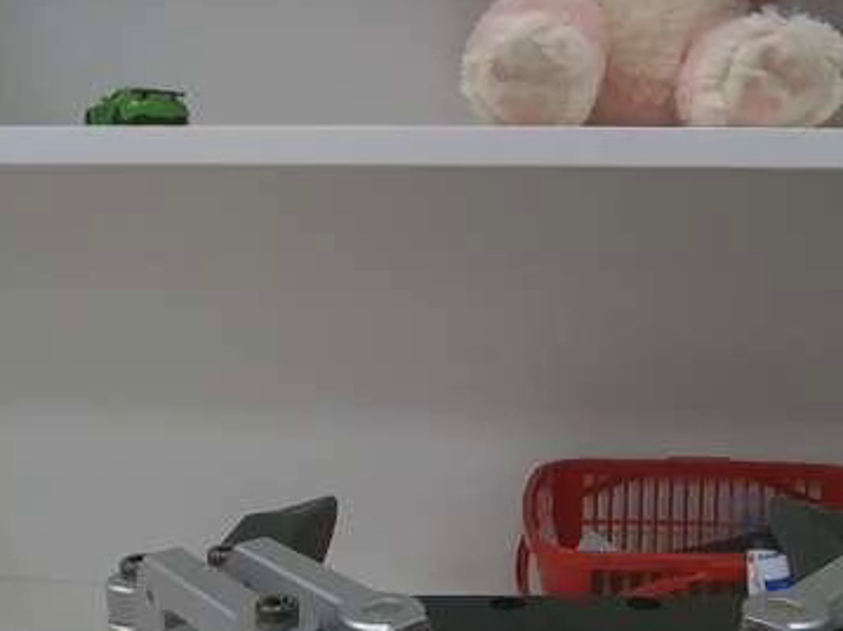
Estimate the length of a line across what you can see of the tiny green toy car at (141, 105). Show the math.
True span: about 5.0 cm
Edge pixels: (98, 105), (187, 107)
Span in pixels = sqrt((187 - 98)^2 + (107 - 105)^2) = 89 px
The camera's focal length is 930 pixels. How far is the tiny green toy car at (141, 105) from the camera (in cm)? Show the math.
Distance from the camera = focal length * true span / span in pixels = 930 * 5.0 / 89 = 52.2 cm
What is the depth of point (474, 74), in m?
0.46
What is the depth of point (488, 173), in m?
0.68
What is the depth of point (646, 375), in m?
0.69
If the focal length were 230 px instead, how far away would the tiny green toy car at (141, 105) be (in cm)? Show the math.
Distance from the camera = focal length * true span / span in pixels = 230 * 5.0 / 89 = 12.9 cm
